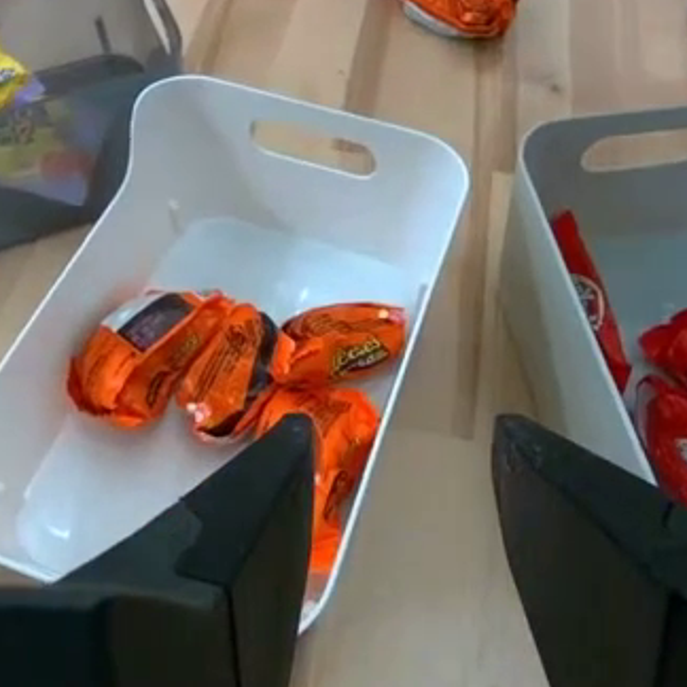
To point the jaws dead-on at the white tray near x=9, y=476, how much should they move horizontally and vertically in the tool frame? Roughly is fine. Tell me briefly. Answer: Move the gripper 14cm to the left and 9cm down.
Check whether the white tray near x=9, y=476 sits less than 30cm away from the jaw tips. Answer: Yes
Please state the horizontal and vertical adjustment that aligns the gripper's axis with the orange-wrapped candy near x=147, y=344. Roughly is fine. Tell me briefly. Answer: Go 9cm to the left and 5cm down.
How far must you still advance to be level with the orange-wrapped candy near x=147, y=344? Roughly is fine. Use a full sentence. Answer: Only counting the approach direction, the orange-wrapped candy near x=147, y=344 is forward of the fingertip plane by 16cm.
